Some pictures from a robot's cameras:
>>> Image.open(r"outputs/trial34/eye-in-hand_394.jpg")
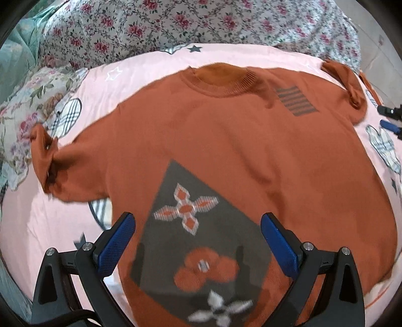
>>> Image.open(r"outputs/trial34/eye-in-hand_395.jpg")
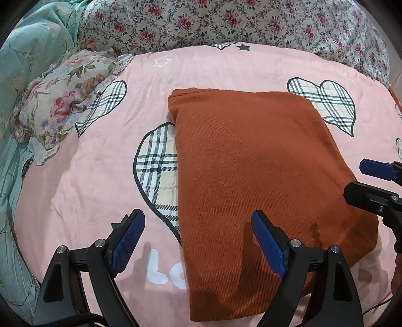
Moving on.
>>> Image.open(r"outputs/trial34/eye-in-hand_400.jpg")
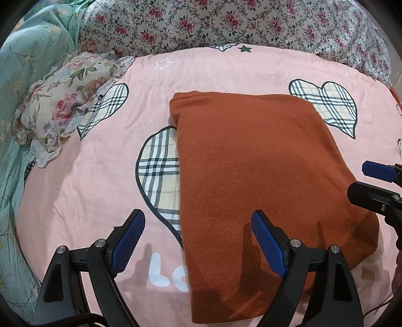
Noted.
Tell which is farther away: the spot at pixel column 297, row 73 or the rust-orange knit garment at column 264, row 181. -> the spot at pixel column 297, row 73
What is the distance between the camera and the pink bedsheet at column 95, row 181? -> approximately 225 millimeters
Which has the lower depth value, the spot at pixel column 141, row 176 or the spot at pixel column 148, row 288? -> the spot at pixel column 148, row 288
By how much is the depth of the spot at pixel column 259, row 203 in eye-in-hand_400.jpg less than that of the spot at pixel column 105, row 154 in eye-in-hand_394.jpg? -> 65 millimeters
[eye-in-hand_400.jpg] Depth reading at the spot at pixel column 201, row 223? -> approximately 139 millimeters
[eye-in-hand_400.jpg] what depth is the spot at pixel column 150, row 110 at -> approximately 293 millimeters
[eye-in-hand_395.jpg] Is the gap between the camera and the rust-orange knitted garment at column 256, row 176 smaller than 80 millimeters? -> no
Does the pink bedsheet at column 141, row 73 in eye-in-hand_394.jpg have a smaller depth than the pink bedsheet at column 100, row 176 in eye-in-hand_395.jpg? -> no
